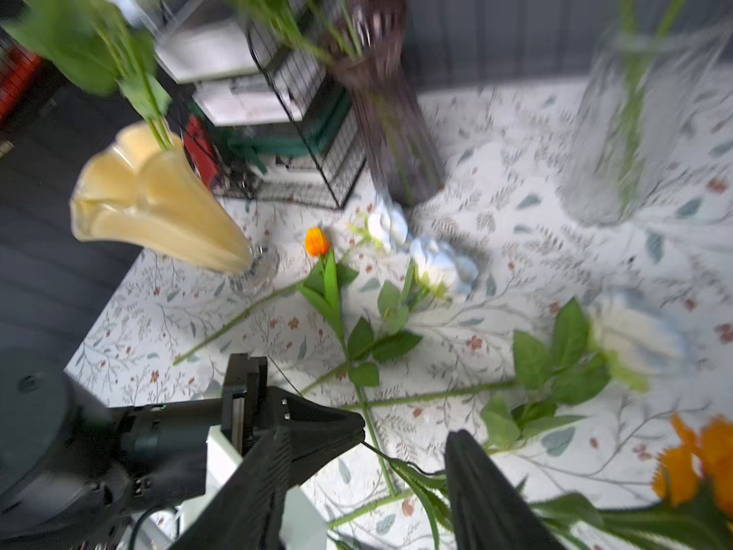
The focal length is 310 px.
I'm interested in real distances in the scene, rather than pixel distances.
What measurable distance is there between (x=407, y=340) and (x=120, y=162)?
15.60 inches

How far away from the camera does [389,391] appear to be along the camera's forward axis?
0.352 meters

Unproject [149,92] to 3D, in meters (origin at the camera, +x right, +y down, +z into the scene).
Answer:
(-0.197, -0.154, 0.278)

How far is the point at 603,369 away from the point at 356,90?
340 mm

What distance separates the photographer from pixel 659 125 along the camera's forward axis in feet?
0.759

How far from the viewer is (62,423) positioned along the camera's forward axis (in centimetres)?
12.5

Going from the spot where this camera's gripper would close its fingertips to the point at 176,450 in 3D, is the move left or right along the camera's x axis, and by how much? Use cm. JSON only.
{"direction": "left", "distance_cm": 11.1}

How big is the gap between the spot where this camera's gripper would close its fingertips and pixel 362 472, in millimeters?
272

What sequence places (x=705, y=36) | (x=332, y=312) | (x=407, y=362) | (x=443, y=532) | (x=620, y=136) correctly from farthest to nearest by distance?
(x=332, y=312)
(x=407, y=362)
(x=443, y=532)
(x=620, y=136)
(x=705, y=36)

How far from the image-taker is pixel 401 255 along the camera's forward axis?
16.67 inches

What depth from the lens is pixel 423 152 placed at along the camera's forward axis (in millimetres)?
382

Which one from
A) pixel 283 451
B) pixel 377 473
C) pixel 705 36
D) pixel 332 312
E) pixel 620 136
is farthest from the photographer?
pixel 332 312

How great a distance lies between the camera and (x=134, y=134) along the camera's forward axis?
1.167 ft

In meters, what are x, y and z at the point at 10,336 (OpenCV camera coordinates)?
(-0.640, 0.104, 0.561)

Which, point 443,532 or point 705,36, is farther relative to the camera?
point 443,532

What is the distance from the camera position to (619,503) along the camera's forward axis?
247mm

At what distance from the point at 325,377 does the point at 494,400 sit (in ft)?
0.647

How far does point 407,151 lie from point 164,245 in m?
0.304

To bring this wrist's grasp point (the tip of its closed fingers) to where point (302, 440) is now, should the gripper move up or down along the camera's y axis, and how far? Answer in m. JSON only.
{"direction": "down", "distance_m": 0.055}

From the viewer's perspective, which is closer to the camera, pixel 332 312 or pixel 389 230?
pixel 389 230

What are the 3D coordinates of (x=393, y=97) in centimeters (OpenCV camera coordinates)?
(2.9, -17.8, 32.7)

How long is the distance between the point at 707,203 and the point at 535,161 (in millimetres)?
173

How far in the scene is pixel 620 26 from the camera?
202 millimetres

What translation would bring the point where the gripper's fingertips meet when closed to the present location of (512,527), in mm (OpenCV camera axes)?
(28, -1, -33)

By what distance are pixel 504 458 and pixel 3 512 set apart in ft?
1.056

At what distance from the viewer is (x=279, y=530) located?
7.8cm

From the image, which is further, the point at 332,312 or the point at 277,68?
the point at 332,312
